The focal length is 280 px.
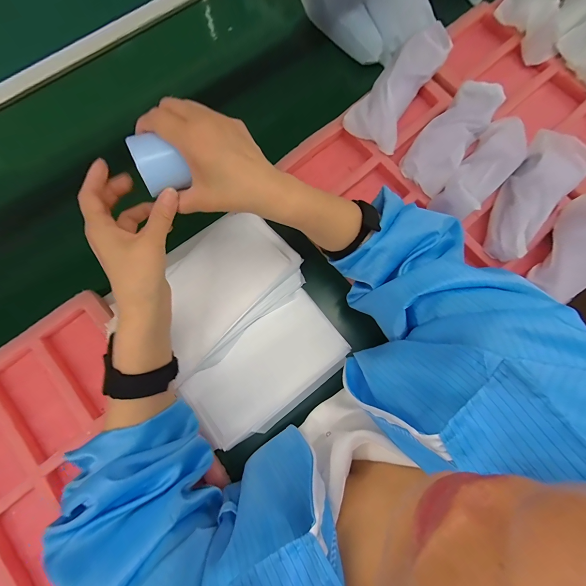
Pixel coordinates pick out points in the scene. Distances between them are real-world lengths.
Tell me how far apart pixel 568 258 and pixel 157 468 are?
0.550 meters

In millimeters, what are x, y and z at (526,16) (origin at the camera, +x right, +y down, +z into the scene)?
(381, -451, 464)

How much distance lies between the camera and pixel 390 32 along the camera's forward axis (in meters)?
0.472

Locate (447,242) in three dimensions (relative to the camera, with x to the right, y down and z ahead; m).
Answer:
(0.194, -0.063, 0.357)

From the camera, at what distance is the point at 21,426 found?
0.371 m

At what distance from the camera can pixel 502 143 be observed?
0.402 metres

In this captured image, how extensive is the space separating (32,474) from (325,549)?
1.274 ft

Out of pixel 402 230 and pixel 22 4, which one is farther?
pixel 22 4

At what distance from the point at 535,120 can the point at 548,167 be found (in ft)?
0.711

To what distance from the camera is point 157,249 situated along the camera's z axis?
0.272 meters

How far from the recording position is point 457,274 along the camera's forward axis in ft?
0.883

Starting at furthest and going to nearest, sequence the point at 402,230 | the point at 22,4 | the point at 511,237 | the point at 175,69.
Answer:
the point at 175,69, the point at 22,4, the point at 511,237, the point at 402,230

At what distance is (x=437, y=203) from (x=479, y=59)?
28.8 cm

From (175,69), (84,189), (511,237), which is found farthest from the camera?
(175,69)

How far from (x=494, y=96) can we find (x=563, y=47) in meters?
0.210

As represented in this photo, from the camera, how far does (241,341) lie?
17.27 inches

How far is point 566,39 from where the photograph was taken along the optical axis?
457 mm

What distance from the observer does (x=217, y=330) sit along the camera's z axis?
0.407m

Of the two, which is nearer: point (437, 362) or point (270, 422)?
point (437, 362)

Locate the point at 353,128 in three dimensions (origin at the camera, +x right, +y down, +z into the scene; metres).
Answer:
(0.094, -0.255, 0.441)

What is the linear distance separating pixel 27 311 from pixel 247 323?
115.7cm

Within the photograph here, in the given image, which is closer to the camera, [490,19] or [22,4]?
[490,19]

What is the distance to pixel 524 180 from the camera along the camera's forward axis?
1.307 ft
